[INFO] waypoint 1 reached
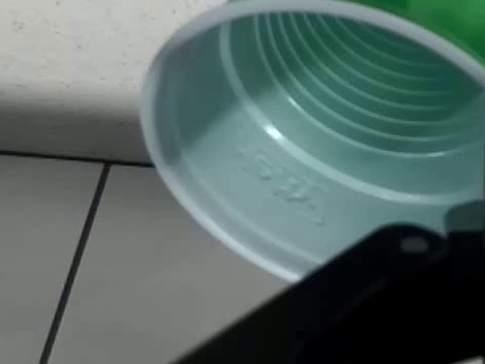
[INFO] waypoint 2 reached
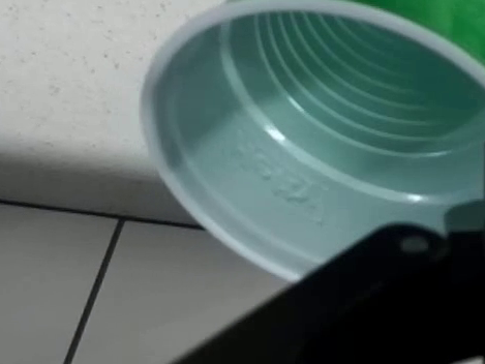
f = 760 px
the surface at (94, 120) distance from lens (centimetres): 56
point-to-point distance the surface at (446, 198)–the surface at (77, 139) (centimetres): 43
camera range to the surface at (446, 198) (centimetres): 19
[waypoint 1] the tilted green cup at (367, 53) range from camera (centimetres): 20
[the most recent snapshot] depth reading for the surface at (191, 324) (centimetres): 60
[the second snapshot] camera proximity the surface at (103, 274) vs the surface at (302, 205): surface at (302, 205)
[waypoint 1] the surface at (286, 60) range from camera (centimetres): 19
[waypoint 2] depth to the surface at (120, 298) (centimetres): 62
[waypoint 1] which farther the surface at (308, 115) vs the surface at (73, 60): surface at (73, 60)
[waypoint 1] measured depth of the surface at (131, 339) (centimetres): 55
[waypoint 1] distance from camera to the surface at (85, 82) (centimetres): 54
